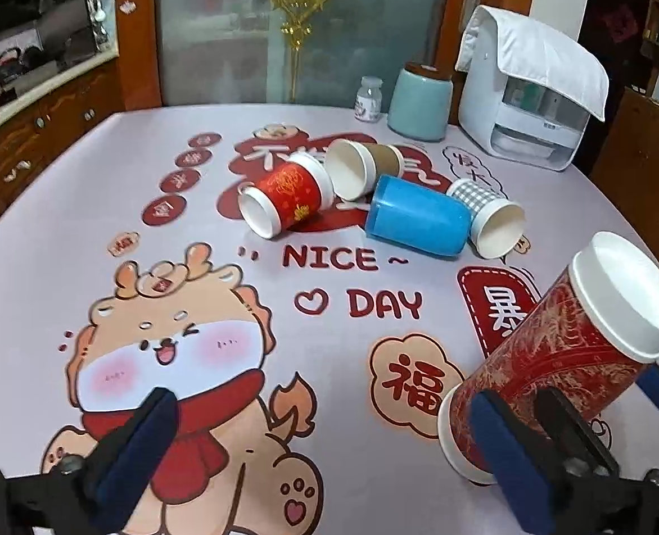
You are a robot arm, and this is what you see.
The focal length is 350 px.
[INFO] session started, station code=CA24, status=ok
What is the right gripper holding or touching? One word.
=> Cup
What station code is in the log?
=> The code is CA24.
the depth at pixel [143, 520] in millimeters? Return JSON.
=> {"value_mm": 155}
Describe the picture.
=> Two robot grippers reach over a table with a cartoon-printed cover, where several paper cups lie on their sides near a teal canister and a white appliance, and one gripper is at a large red and white cup.
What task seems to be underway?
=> The robot seems to be picking up and gathering the cups on the table.
